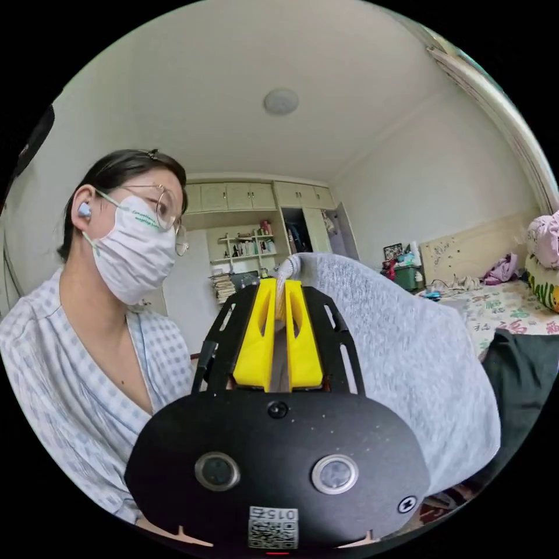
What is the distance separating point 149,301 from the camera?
7.321 ft
